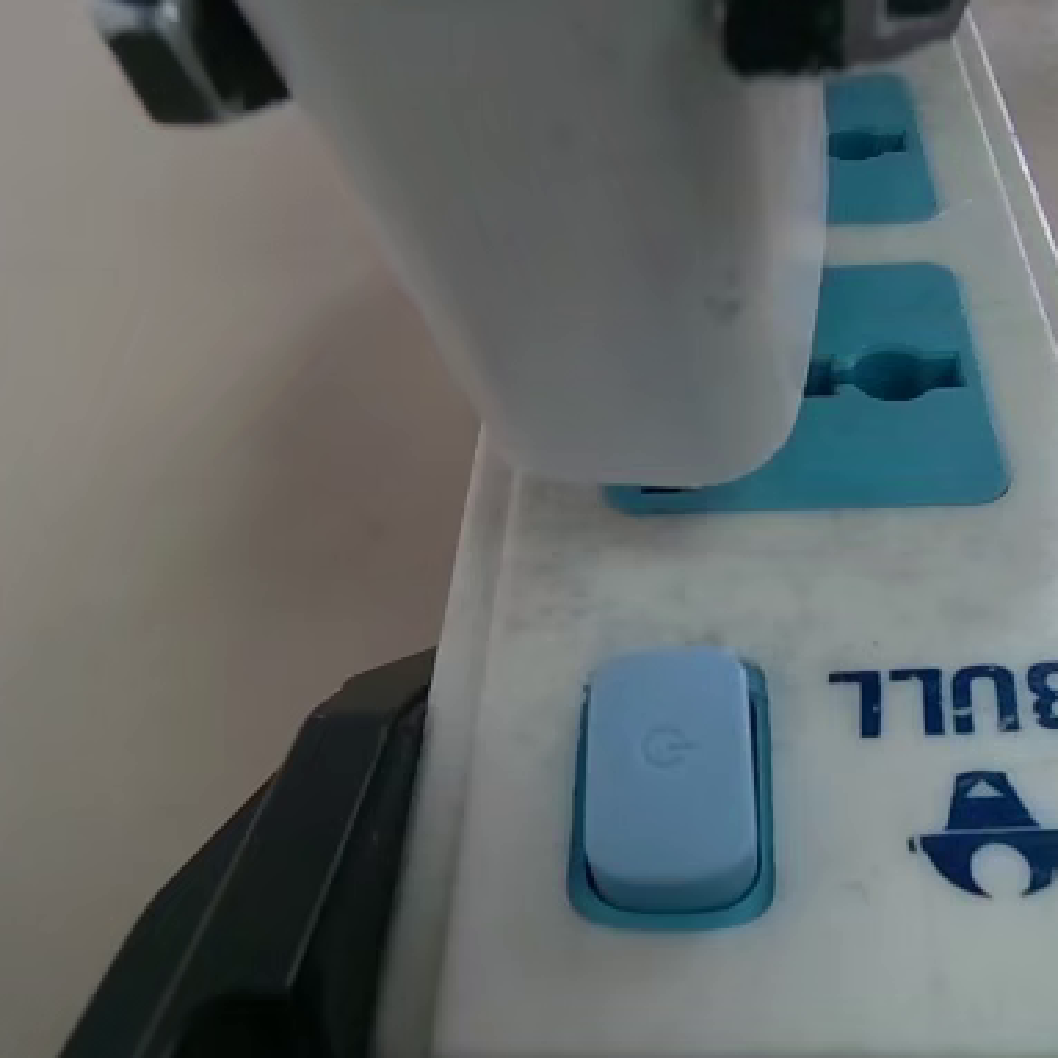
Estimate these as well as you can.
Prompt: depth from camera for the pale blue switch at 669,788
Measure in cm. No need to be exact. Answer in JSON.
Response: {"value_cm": 7}

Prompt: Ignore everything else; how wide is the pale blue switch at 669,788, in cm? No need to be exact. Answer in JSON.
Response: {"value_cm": 1}

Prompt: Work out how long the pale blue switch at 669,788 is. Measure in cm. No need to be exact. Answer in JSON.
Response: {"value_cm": 2}

